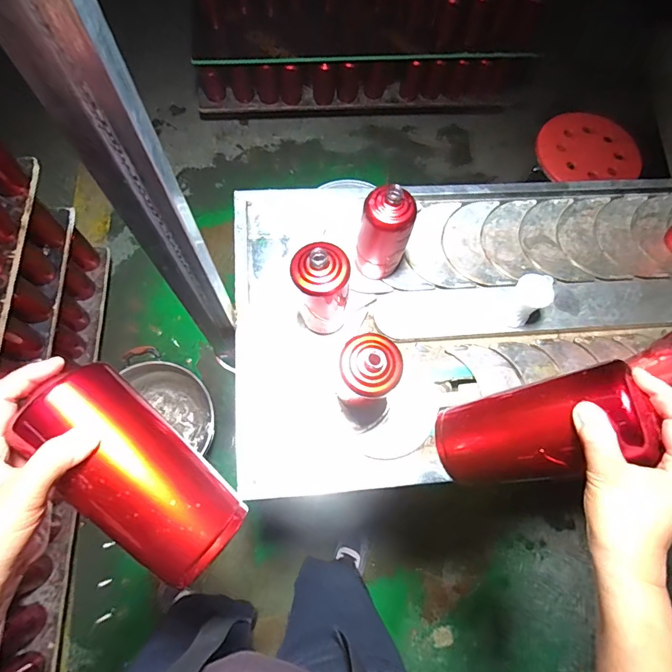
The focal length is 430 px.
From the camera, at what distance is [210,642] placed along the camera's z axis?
1.462 ft

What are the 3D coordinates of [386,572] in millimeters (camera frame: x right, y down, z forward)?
(147, 685, 1252)

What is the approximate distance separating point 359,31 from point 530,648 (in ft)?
6.930

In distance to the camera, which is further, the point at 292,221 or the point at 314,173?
the point at 314,173

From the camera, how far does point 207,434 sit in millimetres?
1290

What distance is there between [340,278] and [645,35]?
168.5 cm

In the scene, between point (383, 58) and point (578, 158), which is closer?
point (578, 158)

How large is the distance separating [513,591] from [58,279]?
154.1 centimetres

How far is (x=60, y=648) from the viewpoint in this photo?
1.131m

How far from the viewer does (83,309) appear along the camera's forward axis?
1.343m

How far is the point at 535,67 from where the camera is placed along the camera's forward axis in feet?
5.460

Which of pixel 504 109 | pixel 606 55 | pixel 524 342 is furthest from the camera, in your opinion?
pixel 504 109

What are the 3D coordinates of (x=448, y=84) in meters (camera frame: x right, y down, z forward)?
(0.450, -1.010, 1.737)

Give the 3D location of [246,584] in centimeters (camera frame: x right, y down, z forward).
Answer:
(-26.2, 72.8, 126.7)

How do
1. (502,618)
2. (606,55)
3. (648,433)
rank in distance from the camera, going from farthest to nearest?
(606,55)
(502,618)
(648,433)

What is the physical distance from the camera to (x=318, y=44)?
168.4cm

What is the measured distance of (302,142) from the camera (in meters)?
1.812

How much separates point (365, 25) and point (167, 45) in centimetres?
75.3

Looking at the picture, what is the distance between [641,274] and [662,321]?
10.2 cm

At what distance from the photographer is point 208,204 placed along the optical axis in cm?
172.8

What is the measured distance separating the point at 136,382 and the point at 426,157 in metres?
1.493

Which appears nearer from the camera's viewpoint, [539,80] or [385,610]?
[385,610]

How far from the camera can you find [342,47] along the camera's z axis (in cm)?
168.3
